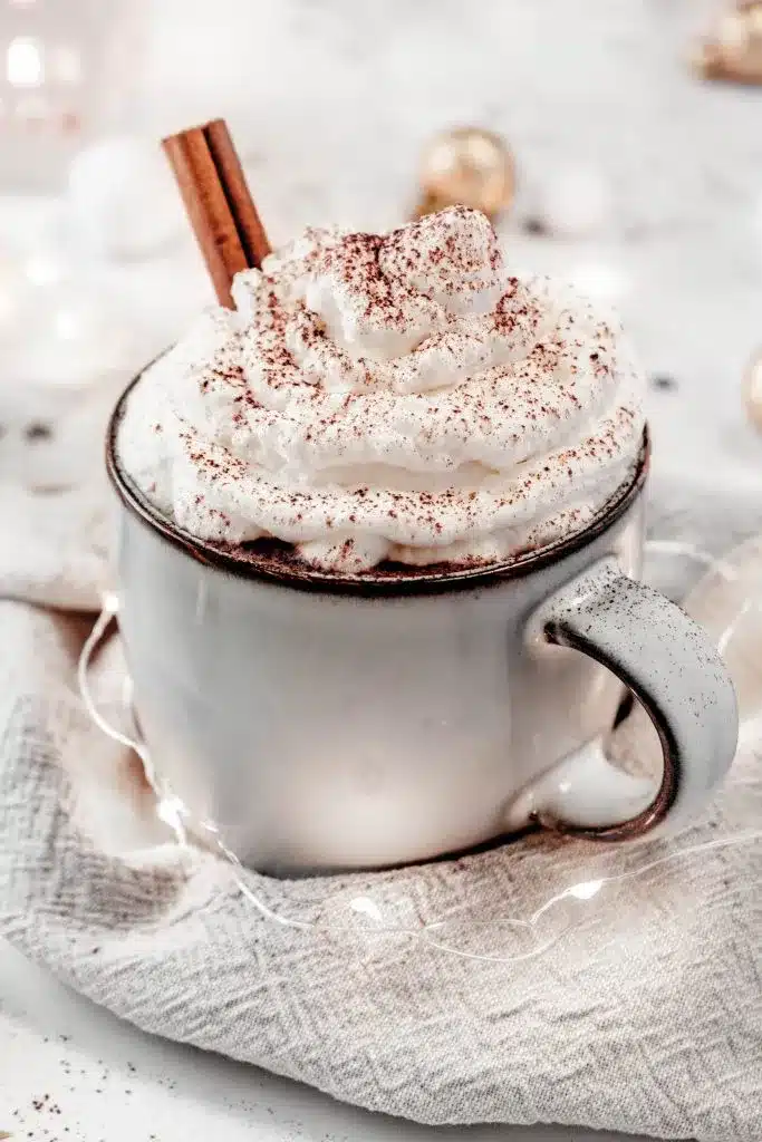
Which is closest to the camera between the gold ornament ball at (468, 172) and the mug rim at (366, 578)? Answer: It looks like the mug rim is nearer.
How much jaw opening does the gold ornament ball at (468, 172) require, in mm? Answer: The gold ornament ball at (468, 172): about 23mm.
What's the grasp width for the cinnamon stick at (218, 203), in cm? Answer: 1.2cm wide.
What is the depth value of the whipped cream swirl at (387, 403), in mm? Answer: Its depth is about 311mm.
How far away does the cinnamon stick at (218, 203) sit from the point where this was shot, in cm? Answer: The depth is 35.8cm.
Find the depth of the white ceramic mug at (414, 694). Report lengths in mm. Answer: Its depth is about 309mm.
